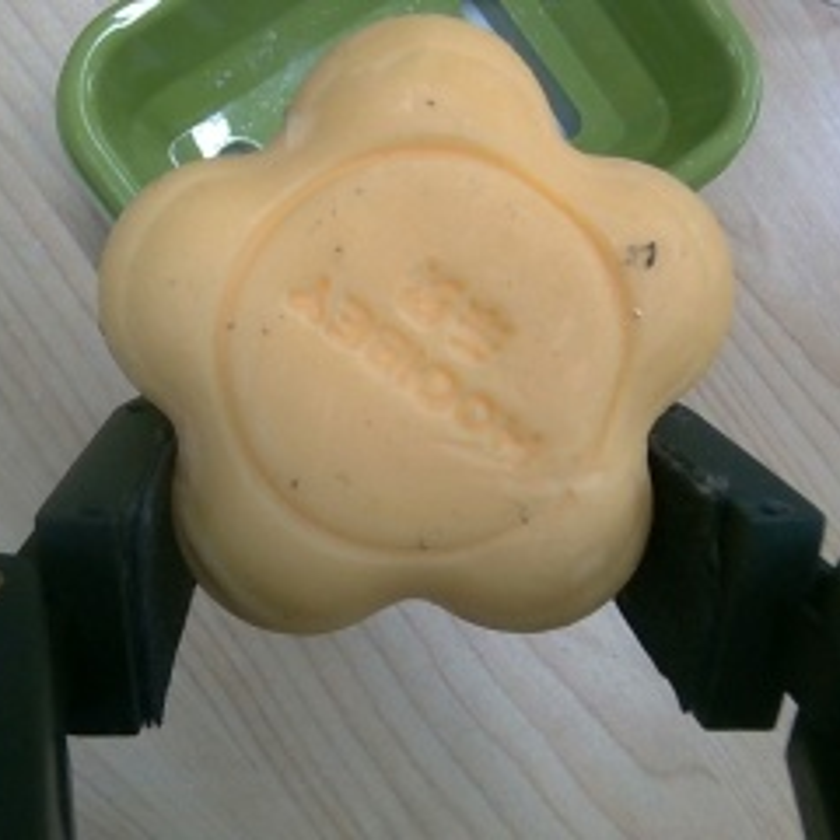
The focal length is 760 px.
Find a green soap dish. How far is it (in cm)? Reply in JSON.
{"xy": [187, 68], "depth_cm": 15.4}
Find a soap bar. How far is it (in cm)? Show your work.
Position in the image: (418, 292)
Edges: (269, 145), (606, 601)
Span in the image = √((606 − 269)² + (601 − 145)²) = 567 px
Actual span ≈ 5.5 cm
Distance = focal length × actual span ÷ span in the image = 760 × 5.5 ÷ 567 = 7.4 cm
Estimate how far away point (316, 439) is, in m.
0.069
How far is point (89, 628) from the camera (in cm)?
6.9
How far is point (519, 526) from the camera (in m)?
0.070
